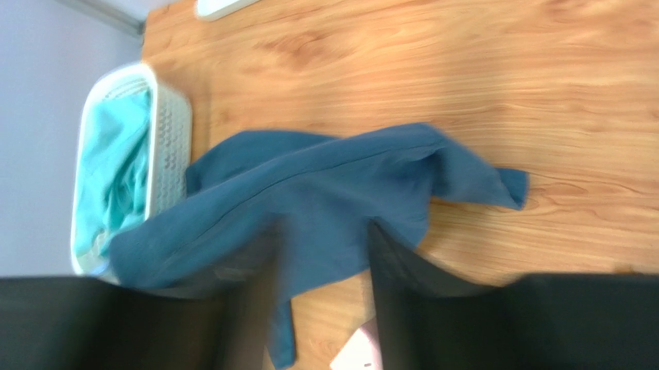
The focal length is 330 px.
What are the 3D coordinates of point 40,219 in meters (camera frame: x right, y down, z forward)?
(-0.547, 0.068, 0.632)

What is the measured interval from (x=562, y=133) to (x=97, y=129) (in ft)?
1.99

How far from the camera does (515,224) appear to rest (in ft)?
1.01

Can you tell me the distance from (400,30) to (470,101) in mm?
123

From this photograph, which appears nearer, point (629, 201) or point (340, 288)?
point (629, 201)

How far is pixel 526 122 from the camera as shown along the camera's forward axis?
12.27 inches

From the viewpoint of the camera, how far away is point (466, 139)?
339mm

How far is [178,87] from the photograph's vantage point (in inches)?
24.12

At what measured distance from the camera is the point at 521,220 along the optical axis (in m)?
0.31

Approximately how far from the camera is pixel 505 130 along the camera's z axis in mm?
321

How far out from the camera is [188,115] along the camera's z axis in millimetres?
565

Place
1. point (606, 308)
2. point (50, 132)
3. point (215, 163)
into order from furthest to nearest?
point (50, 132), point (215, 163), point (606, 308)

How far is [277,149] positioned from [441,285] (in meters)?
0.41

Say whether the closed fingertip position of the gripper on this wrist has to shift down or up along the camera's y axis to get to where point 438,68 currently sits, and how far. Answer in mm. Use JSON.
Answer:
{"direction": "up", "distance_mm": 144}

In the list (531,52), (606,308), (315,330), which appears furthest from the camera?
(315,330)

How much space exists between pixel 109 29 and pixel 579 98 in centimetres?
84.7

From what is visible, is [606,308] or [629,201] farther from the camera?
[629,201]

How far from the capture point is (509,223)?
0.31 m

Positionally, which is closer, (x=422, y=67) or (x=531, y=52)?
(x=531, y=52)

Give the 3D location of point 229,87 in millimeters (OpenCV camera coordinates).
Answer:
(-155, -157, 538)

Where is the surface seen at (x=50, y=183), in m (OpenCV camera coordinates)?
(-0.536, -0.001, 0.640)

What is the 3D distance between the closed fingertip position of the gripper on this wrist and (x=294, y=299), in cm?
31.4

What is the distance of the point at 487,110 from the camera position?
331 millimetres

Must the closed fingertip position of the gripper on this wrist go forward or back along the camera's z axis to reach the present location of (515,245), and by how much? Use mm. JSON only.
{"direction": "forward", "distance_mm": 157}

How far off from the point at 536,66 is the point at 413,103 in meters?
0.12

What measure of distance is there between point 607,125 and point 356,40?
0.913ft

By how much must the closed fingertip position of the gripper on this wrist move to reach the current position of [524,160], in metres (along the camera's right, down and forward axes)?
(0.188, -0.039, 0.160)
